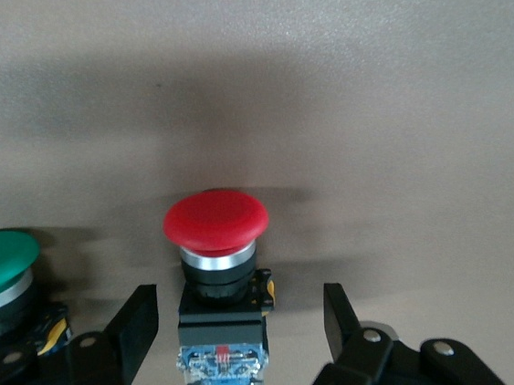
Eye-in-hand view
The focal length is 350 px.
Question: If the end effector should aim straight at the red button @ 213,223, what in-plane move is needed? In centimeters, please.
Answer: Move 0.8 cm left and 4.3 cm up.

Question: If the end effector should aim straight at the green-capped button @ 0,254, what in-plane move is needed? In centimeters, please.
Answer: Move 9.4 cm left and 2.7 cm up.

